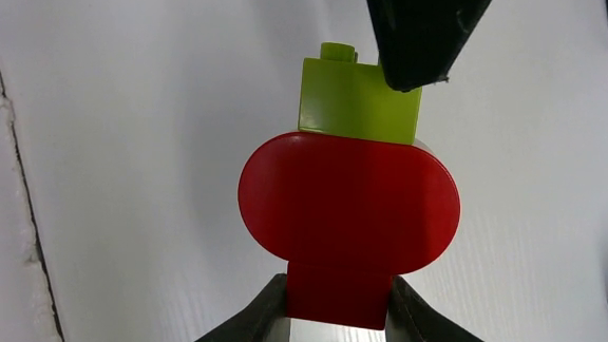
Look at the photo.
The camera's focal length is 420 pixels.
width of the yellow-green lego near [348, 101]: 2 centimeters
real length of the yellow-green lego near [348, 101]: 3 centimeters
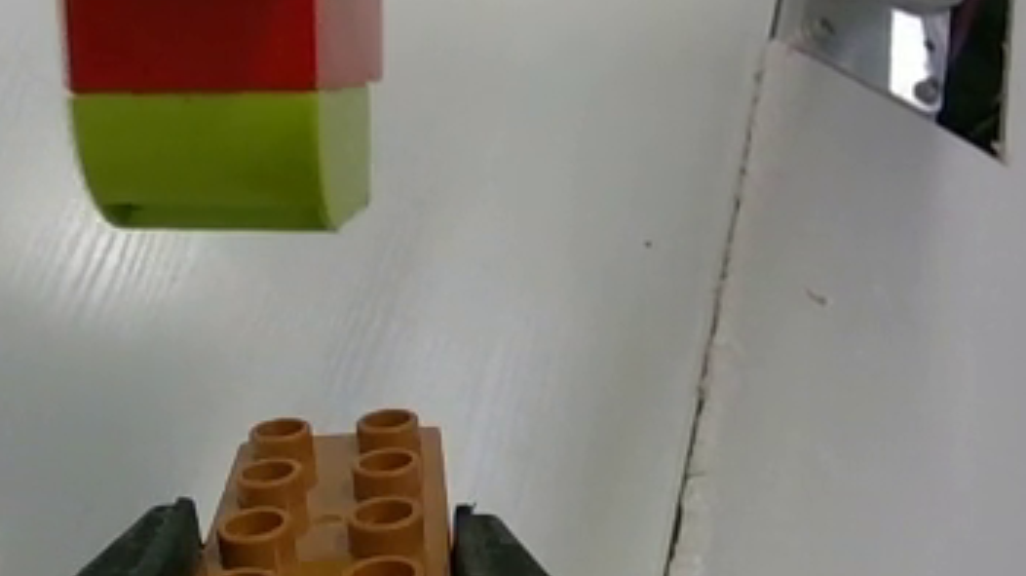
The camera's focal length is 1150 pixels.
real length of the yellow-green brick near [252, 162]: 4 centimeters
